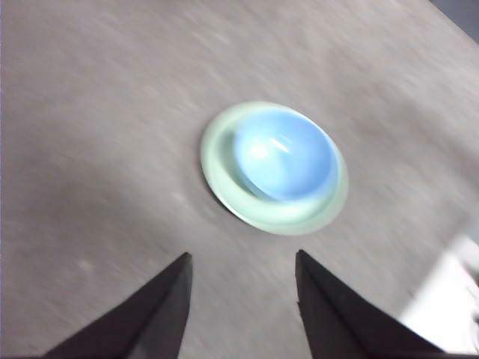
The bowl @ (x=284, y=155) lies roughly 37.7 cm from the fingertips.
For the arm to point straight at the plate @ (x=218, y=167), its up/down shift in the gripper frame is 7.1 cm down.
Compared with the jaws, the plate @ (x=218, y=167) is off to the left.
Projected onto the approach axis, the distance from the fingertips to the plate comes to 32.1 cm.
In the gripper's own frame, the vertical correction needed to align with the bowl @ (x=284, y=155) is 6.7 cm down.
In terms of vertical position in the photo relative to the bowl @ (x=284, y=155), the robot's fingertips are further down.
